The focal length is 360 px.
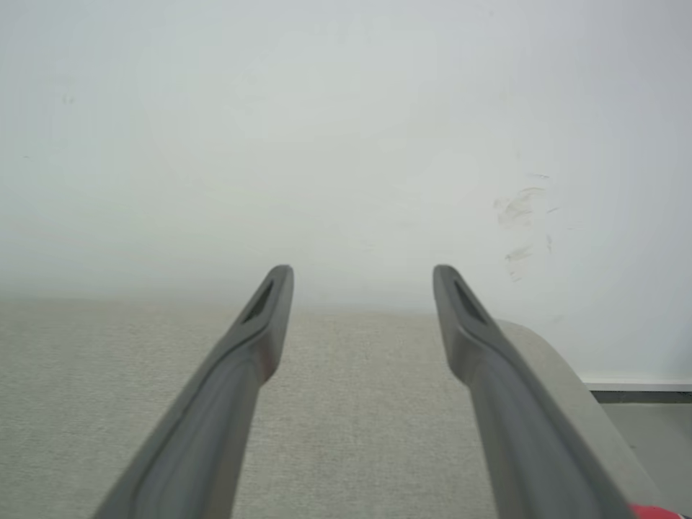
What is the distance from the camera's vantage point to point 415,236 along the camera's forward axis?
2.034 feet

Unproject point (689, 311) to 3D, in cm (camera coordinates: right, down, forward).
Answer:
(69.6, 10.7, 67.0)

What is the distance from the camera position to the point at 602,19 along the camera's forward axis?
0.457 m

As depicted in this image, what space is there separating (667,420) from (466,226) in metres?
0.697

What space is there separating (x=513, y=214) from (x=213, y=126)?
0.512 m

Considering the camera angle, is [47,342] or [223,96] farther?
[223,96]

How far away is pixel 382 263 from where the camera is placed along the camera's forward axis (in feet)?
2.130

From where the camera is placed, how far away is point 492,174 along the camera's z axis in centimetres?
56.5

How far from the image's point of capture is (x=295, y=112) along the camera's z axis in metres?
0.538

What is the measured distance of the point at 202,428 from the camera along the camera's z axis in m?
0.062

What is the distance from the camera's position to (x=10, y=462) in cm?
27.1

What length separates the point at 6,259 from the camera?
694mm

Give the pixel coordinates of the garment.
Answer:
(656,512)

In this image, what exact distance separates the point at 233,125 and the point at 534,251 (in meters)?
0.555

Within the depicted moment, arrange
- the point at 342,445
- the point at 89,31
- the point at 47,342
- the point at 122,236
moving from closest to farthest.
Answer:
the point at 342,445 → the point at 47,342 → the point at 89,31 → the point at 122,236

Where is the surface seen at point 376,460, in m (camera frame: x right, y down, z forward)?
(0.025, 0.163, 0.286)

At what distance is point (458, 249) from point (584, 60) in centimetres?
33.6

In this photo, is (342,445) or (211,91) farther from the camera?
(211,91)
